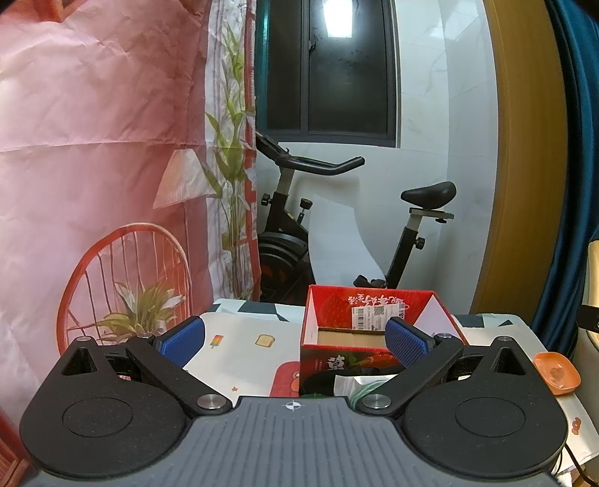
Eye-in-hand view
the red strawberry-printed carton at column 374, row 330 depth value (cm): 63.8
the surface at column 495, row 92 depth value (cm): 65.0
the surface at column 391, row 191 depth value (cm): 132.2
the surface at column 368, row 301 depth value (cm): 62.1
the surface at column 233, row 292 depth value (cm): 92.6
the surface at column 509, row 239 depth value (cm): 73.4
